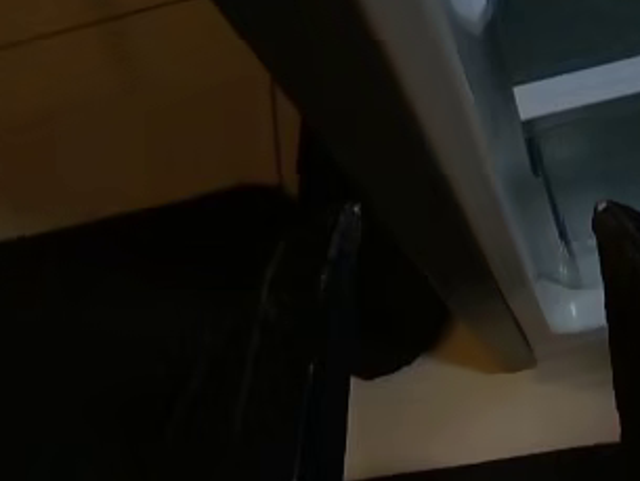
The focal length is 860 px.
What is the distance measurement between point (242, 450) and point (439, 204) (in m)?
0.179

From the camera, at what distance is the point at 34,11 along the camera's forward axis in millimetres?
816

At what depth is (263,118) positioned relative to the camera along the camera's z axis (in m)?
0.717

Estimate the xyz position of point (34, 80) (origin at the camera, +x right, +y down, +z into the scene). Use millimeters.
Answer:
(-257, -146, 803)

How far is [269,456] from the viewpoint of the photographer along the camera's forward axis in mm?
73

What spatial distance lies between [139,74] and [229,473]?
73.6 centimetres

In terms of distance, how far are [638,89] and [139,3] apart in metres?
0.620

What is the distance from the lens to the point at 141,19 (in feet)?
2.569

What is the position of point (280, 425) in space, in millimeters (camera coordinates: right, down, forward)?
(-3, 15, 75)

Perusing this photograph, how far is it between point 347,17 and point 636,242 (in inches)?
2.97

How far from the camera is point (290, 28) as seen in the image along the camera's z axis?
0.153m

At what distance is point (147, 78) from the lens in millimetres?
769

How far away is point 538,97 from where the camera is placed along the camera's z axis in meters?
0.261

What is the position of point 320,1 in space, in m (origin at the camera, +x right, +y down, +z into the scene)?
(0.000, -0.041, 0.145)

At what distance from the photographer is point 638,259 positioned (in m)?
0.093

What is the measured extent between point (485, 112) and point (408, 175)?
0.026 meters

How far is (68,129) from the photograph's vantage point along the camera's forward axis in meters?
0.781
